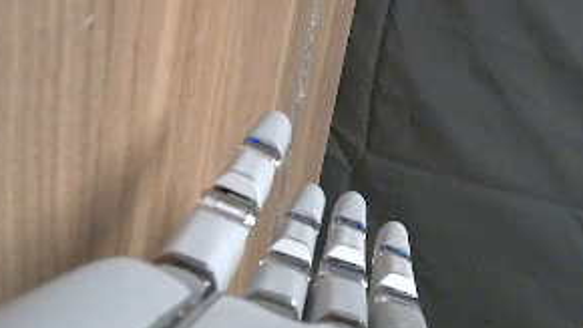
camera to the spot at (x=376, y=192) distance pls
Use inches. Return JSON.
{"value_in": 27.7}
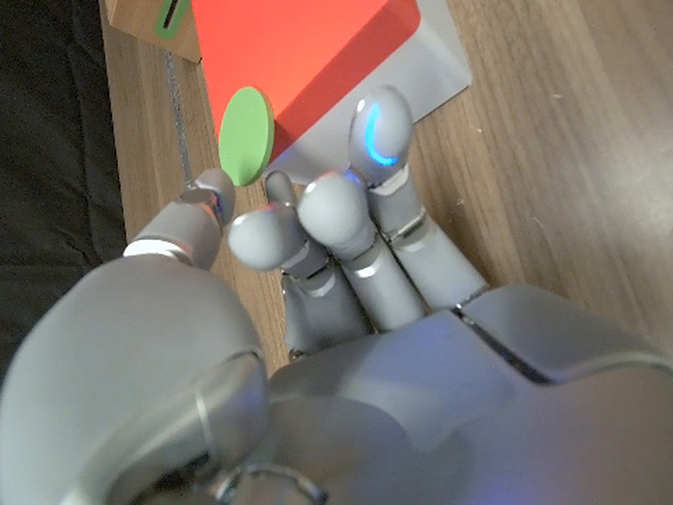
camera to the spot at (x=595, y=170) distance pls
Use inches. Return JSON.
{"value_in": 5.4}
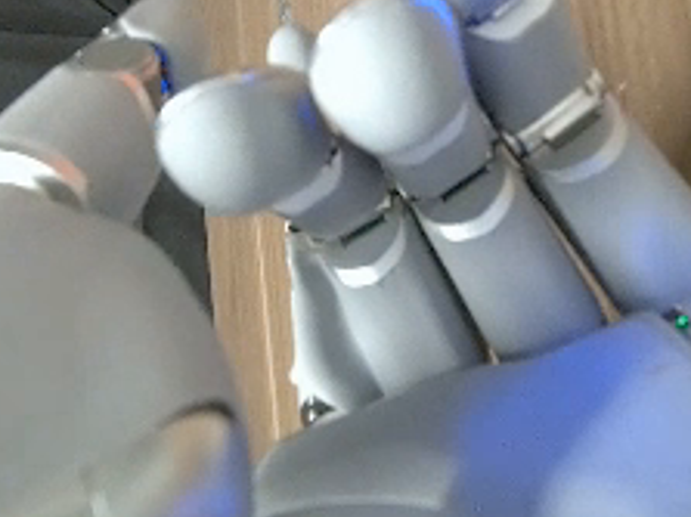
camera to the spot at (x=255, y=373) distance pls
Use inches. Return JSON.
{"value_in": 20.0}
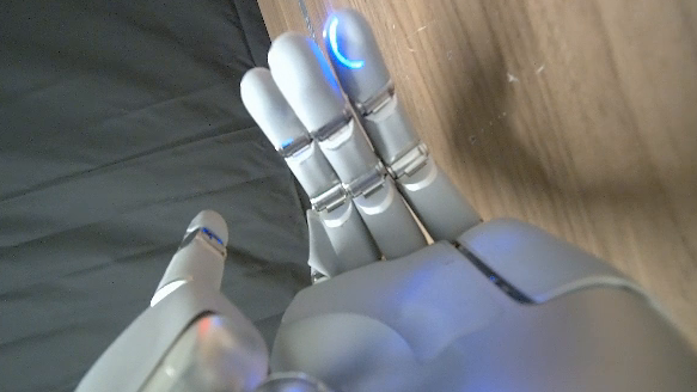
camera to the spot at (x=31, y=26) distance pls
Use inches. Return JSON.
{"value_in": 19.2}
